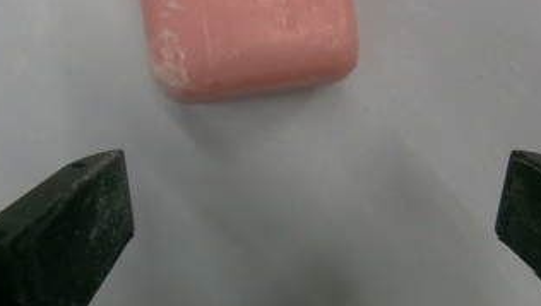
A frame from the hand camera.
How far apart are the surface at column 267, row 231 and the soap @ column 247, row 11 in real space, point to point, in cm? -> 6.7 cm
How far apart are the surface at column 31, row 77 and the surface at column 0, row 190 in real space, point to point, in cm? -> 3.5 cm
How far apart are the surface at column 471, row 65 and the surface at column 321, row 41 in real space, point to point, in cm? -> 6.1 cm
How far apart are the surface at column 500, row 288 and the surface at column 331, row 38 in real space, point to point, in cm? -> 10.2 cm
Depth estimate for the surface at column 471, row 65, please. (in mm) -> 117 mm
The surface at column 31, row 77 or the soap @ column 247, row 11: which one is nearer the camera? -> the soap @ column 247, row 11
